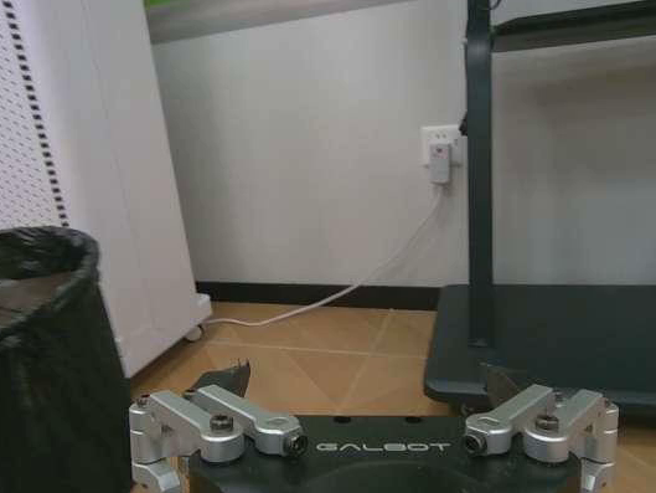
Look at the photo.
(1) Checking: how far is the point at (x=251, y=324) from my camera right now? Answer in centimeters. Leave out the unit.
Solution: 120.9
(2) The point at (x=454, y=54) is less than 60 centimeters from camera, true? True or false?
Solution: false
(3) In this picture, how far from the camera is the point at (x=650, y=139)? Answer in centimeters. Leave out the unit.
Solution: 94.1
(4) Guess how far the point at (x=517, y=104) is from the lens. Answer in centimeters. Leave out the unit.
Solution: 100.5
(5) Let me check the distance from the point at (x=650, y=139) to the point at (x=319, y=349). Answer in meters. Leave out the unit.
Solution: 0.795
